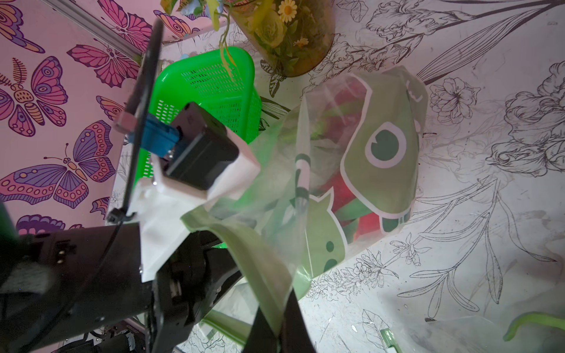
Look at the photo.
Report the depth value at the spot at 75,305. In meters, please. 0.107 m
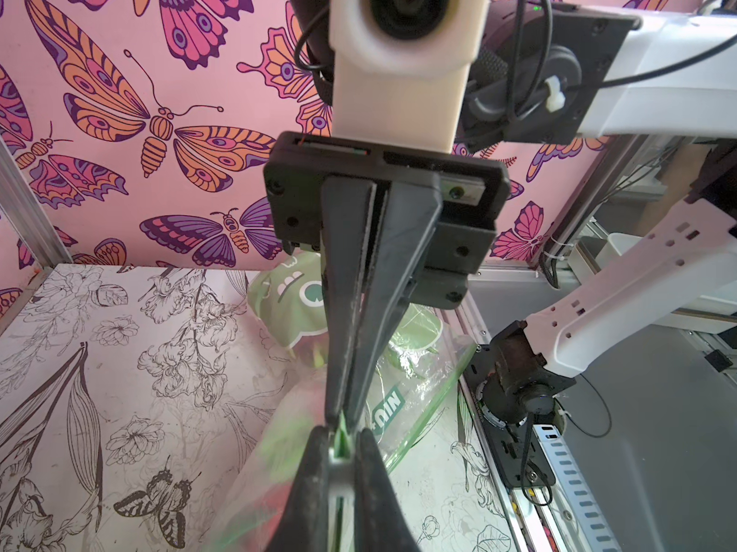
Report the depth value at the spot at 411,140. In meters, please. 0.130 m
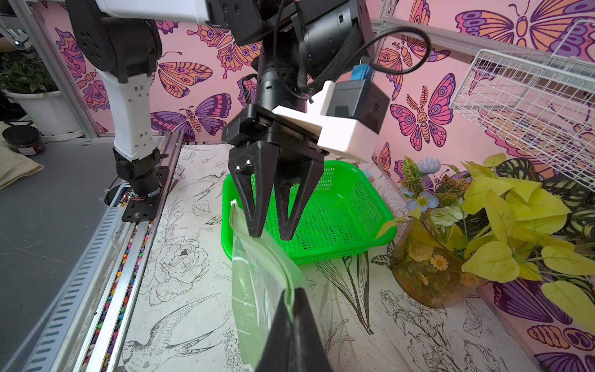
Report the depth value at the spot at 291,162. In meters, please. 0.224 m
